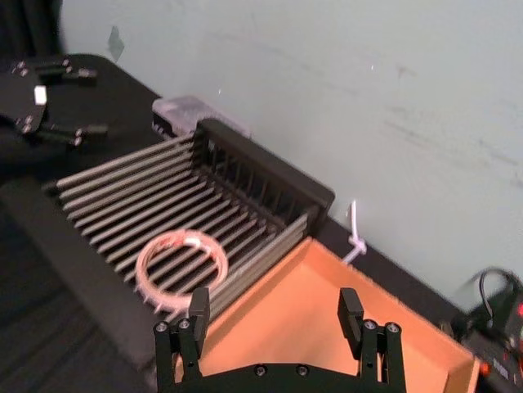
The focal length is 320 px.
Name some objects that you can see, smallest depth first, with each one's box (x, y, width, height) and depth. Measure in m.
pink cable coil: [136, 229, 92, 84], 0.296 m
orange tray: [200, 238, 279, 155], 0.338 m
white zip tie: [343, 201, 24, 63], 0.427 m

